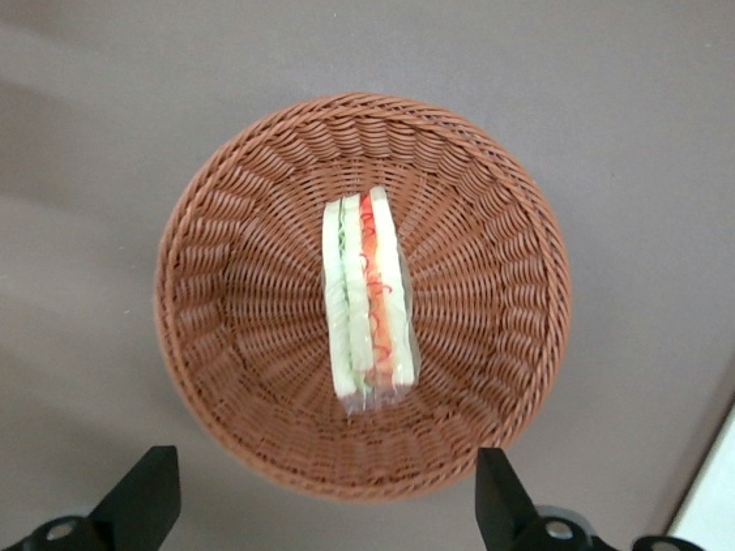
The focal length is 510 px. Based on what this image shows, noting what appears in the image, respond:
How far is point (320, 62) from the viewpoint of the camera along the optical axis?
0.388m

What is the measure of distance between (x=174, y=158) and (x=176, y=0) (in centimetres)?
11.5

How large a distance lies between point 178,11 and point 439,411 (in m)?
0.369

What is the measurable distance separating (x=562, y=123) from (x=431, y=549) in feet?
1.232

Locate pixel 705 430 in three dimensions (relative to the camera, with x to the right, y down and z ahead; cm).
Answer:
(28.6, 13.1, 42.0)

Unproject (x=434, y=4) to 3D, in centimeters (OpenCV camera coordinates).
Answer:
(4.9, -20.1, 38.0)

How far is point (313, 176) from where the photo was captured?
1.268ft

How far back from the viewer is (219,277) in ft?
1.301

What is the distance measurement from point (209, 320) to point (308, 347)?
8.0 centimetres

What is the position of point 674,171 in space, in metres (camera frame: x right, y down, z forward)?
(0.237, -0.080, 0.392)

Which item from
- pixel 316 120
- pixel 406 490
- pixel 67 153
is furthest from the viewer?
pixel 67 153

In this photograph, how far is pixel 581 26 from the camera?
0.379 metres

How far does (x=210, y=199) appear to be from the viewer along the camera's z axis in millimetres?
356

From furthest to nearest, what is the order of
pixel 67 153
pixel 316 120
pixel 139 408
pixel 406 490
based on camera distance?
pixel 139 408 → pixel 67 153 → pixel 406 490 → pixel 316 120

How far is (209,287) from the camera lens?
0.389 m

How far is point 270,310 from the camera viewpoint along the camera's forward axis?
1.321 feet

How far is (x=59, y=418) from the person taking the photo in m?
0.433

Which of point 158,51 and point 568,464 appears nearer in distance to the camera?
point 158,51

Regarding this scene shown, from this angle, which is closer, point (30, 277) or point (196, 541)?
point (30, 277)

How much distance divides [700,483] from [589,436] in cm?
10.0

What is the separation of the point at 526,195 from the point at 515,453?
22.5 centimetres

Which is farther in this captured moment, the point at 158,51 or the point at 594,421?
the point at 594,421

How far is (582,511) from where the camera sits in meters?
0.433
